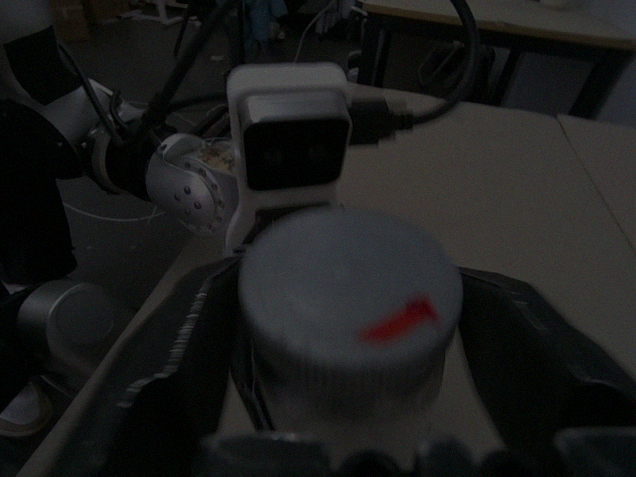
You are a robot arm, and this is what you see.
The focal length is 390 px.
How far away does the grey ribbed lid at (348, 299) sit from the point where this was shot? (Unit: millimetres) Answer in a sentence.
That's 78 mm.
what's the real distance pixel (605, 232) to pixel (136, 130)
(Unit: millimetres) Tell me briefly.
Best guess: 426 mm.
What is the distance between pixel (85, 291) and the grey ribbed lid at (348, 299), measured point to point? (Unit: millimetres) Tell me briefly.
About 390 mm.
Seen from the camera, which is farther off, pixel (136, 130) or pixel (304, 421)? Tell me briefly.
Pixel (136, 130), by depth.
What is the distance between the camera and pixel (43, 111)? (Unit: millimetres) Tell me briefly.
Roughly 280 mm from the viewpoint.
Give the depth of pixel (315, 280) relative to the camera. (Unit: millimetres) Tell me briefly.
Roughly 82 mm.
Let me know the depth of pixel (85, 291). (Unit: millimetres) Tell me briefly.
Somewhere near 387 mm.
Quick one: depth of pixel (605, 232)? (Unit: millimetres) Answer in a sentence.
It's about 380 mm away.
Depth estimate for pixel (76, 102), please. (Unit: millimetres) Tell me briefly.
About 296 mm from the camera.
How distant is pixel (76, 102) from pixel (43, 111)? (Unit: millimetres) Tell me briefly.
Close to 25 mm.
